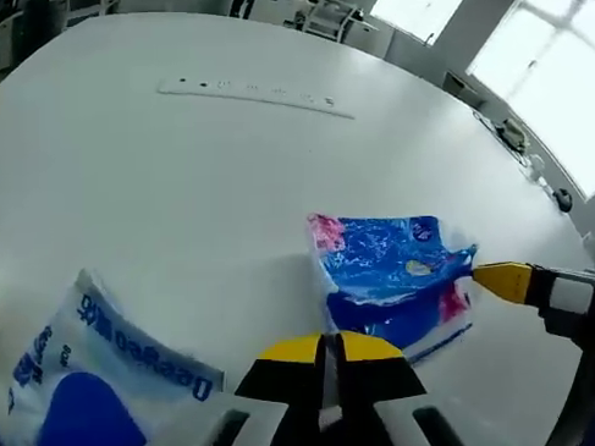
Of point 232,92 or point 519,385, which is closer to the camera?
point 519,385

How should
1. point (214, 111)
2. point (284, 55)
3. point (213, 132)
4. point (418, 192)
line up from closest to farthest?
1. point (213, 132)
2. point (214, 111)
3. point (418, 192)
4. point (284, 55)

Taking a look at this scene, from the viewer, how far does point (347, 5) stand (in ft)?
7.32

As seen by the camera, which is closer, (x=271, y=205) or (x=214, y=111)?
(x=271, y=205)

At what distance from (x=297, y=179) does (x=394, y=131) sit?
0.812 ft

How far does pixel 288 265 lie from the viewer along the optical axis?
184 millimetres

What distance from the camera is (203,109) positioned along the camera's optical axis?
0.869ft

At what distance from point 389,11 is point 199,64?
4.11 m

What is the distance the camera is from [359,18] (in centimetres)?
244.8

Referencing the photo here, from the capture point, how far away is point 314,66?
0.48m

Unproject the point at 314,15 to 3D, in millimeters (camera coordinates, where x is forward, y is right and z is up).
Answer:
(2322, 108, 2444)

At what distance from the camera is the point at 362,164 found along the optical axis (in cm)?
29.5

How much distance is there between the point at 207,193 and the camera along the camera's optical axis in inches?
7.84

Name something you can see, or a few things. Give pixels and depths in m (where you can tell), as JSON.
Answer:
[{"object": "wipes packet", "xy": [98, 381]}, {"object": "blue tissue pack", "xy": [389, 277], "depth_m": 0.147}, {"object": "worktop", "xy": [177, 174], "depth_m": 0.200}]

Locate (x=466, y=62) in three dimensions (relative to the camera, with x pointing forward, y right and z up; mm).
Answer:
(1870, 1687, 1687)

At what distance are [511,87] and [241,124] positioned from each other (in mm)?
2605

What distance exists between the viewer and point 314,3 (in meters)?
2.26

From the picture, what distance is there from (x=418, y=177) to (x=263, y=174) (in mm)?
220
